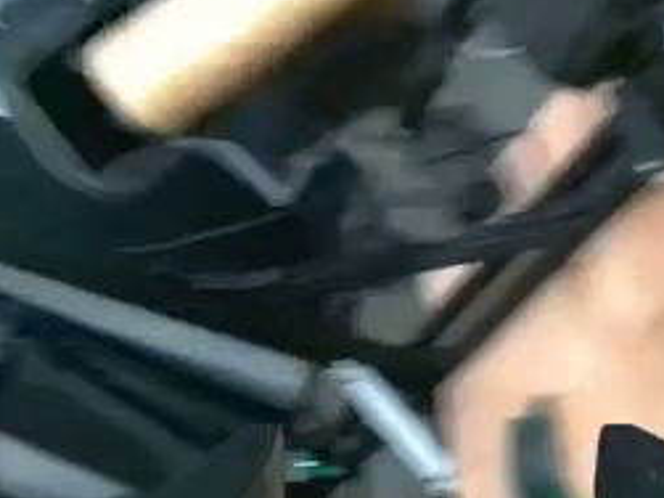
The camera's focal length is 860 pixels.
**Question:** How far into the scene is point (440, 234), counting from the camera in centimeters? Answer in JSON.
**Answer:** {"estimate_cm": 72.6}

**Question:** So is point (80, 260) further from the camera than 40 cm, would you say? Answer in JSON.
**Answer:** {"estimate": true}

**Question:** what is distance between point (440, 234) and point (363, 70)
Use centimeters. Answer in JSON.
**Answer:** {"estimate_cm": 51.4}

